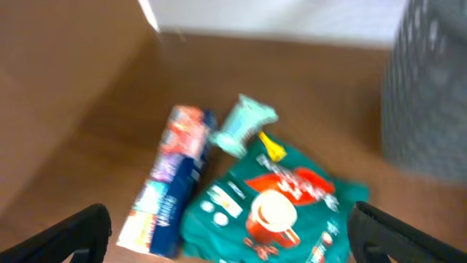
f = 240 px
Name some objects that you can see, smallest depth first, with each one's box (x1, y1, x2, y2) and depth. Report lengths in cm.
- dark gray basket: [382, 0, 467, 182]; 24.8 cm
- green snack bag: [180, 133, 368, 263]; 32.6 cm
- blue snack bar: [117, 106, 216, 258]; 34.7 cm
- light green wrapped candy: [210, 94, 278, 159]; 46.7 cm

